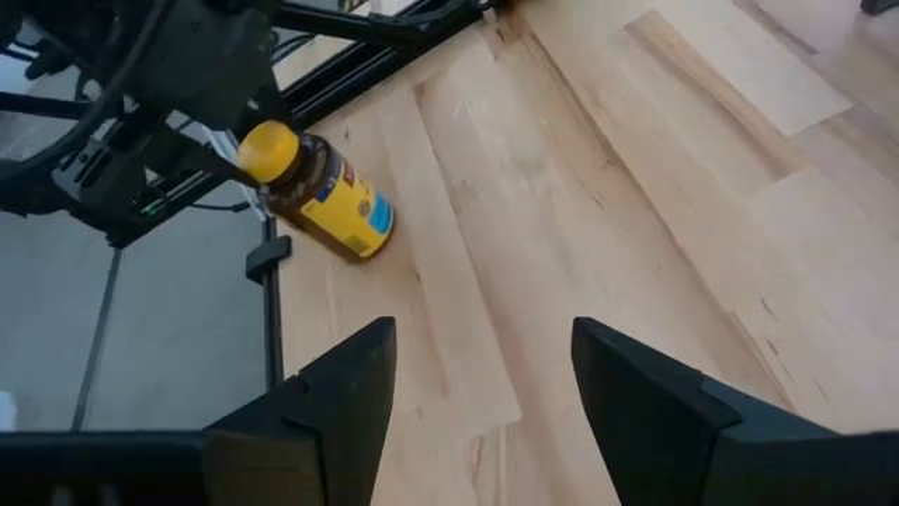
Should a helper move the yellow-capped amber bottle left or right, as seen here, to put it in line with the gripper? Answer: right
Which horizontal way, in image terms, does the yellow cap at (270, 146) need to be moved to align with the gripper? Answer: right
